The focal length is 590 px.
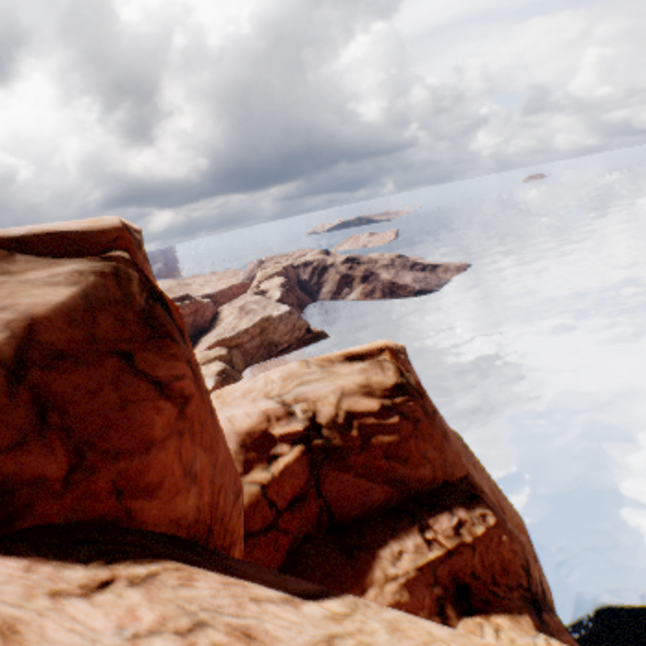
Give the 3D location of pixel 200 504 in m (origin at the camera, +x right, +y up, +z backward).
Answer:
(-1.92, -2.70, -9.27)

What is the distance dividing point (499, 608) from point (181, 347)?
16.2 meters

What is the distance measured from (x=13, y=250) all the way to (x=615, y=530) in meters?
46.2

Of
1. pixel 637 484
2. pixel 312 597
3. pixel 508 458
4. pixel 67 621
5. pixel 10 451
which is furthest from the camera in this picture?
pixel 508 458

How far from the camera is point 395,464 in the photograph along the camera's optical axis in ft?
79.3

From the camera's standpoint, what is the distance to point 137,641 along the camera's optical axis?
546 centimetres

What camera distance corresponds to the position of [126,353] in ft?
29.5

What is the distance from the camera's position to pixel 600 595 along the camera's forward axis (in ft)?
131

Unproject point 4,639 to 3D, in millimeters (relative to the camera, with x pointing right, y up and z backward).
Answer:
(-2509, -2436, -4764)

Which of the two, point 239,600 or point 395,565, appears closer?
point 239,600

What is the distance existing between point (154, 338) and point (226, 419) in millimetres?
13807

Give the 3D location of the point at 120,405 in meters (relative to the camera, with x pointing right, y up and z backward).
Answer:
(-2.87, -1.12, -8.27)

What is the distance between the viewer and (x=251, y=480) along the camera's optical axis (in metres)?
20.5

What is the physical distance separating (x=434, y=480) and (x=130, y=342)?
59.8 ft

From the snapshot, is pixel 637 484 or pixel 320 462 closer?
pixel 320 462

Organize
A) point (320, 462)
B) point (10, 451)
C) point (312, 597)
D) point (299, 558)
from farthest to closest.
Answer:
point (320, 462) > point (299, 558) > point (312, 597) > point (10, 451)

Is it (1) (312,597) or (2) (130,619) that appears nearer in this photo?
(2) (130,619)

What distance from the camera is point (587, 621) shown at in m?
38.1

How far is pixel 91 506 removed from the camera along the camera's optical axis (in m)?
7.45

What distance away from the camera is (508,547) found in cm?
2257

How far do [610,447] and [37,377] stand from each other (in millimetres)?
56397

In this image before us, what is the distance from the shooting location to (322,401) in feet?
82.3

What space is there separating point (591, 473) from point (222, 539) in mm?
48463
